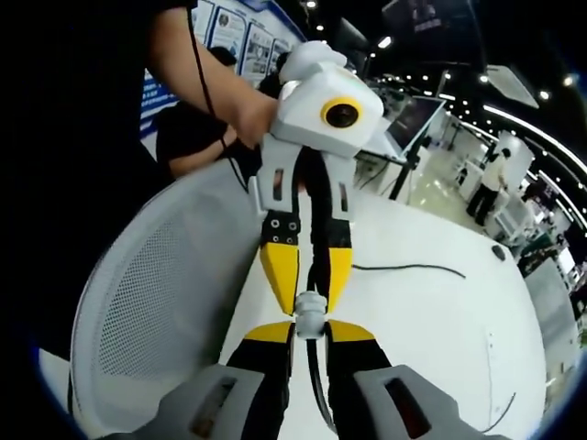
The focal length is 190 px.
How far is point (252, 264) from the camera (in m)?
0.33
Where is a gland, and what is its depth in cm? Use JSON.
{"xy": [310, 313], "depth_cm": 11.2}
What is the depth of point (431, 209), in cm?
225.1
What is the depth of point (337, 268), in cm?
13.4
